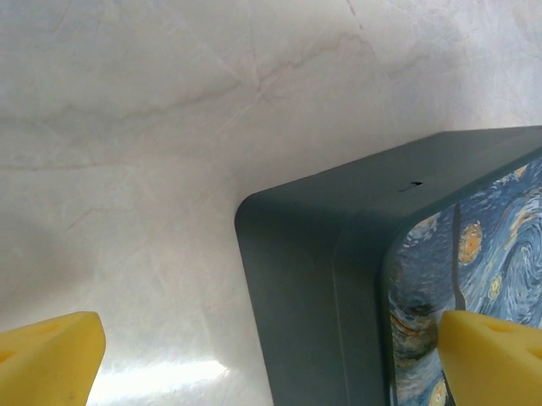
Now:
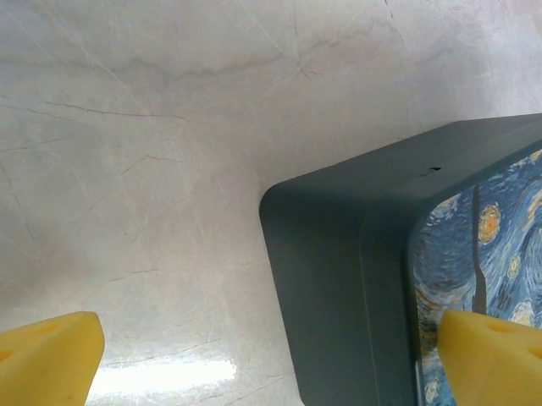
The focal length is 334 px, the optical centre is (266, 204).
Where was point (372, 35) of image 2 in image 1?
[340, 49]
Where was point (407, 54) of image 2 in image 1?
[380, 66]
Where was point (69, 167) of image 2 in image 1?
[0, 233]
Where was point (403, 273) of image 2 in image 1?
moved
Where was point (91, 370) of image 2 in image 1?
on the gripper
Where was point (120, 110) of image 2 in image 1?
[56, 164]
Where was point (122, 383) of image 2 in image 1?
out of view
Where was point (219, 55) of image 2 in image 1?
[168, 90]
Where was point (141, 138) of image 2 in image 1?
[84, 191]
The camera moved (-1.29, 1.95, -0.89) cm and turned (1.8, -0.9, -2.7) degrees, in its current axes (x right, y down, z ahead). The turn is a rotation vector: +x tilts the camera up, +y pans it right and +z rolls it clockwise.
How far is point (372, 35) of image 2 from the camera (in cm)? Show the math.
In image 1: (340, 49)
Lens distortion: small
Without the rotation = (340, 49) rotated by (-1.8, 0.9, 2.7) degrees = (351, 65)
Shift in y = 65 − 35 = 30 px
Pixels from centre = 65 − 204 = -139 px
Depth = (focal length × move down − pixels from centre × move ahead) ÷ shift = (334 × 1.95 − (-139) × (-0.89)) ÷ 30 = (651.3 − 123.71) ÷ 30 = 527.59 ÷ 30 = 17.6 cm
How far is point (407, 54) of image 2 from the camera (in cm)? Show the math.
In image 1: (380, 66)
Lens distortion: small
Without the rotation = (380, 66) rotated by (-1.8, 0.9, 2.7) degrees = (391, 83)
Shift in y = 83 − 54 = 29 px
Pixels from centre = 83 − 204 = -121 px
Depth = (focal length × move down − pixels from centre × move ahead) ÷ shift = (334 × 1.95 − (-121) × (-0.89)) ÷ 29 = (651.3 − 107.69) ÷ 29 = 543.61 ÷ 29 = 18.7 cm
